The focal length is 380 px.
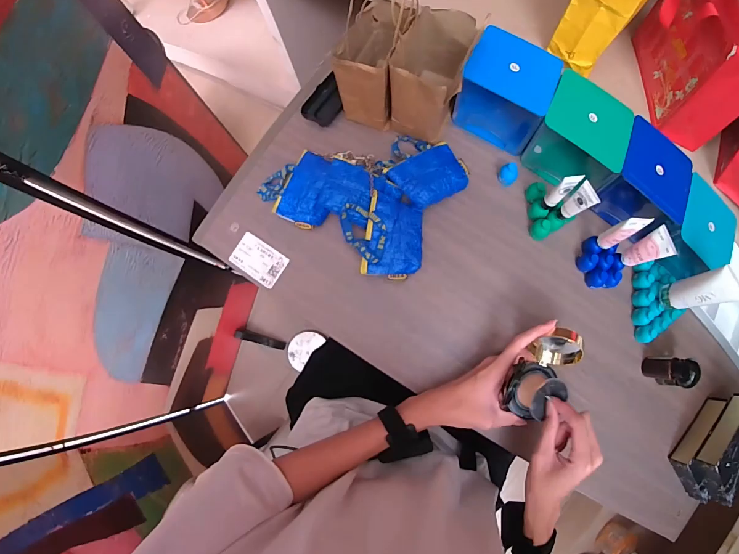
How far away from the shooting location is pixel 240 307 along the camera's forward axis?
1.09 m

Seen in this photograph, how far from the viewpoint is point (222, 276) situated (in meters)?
0.91

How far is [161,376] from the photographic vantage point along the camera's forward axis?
0.74 meters

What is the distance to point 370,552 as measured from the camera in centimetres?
24.4

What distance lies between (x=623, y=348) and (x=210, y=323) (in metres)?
0.91

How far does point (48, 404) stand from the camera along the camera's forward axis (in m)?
0.41

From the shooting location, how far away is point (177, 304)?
735 mm

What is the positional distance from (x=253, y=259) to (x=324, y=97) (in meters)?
0.28

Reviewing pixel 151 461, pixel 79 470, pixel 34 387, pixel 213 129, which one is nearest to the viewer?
pixel 34 387

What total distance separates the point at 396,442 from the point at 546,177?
1.365 ft

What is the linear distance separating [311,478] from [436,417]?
0.521 ft

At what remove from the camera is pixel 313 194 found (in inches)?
19.58

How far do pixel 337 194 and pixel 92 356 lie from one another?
48.8cm

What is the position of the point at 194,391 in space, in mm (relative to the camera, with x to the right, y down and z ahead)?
(-460, 312, 902)

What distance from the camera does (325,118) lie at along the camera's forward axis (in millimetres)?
535

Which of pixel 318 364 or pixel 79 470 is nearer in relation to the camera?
pixel 79 470

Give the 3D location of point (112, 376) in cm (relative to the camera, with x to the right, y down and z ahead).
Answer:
(-47.5, 19.3, 57.4)

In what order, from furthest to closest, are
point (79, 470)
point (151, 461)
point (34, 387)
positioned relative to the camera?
point (151, 461) > point (79, 470) > point (34, 387)

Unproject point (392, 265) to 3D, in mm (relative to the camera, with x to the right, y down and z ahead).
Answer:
(29, -14, 479)

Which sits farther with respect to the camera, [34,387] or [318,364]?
[318,364]

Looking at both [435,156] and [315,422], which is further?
[315,422]

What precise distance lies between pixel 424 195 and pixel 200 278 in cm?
56.2

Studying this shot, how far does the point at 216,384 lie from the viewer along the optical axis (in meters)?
1.05
